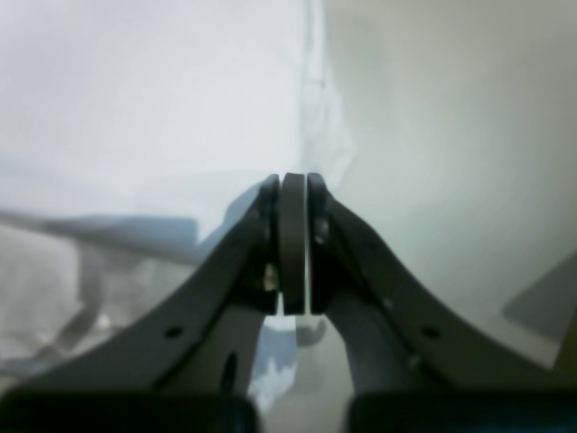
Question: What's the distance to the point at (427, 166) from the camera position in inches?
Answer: About 8.2 inches

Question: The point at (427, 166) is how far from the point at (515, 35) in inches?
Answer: About 4.6 inches

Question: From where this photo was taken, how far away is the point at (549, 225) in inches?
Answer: About 9.6 inches

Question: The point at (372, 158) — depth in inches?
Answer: About 7.8 inches

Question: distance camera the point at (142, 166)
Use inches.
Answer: About 6.7 inches

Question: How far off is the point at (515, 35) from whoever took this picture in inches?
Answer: About 8.4 inches

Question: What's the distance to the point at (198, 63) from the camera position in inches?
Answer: About 6.6 inches

